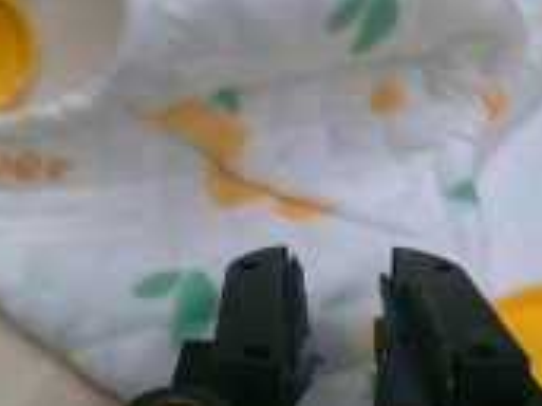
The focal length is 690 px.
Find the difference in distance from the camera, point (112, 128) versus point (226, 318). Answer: 1 inch
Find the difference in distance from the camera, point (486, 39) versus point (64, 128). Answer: 1 inch
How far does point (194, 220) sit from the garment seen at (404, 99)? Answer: 2 inches
